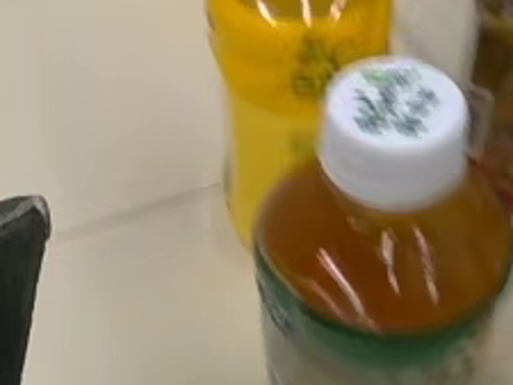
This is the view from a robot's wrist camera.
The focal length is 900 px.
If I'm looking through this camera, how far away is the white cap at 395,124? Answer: 18.5 centimeters
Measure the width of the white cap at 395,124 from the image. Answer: 2.9 centimeters
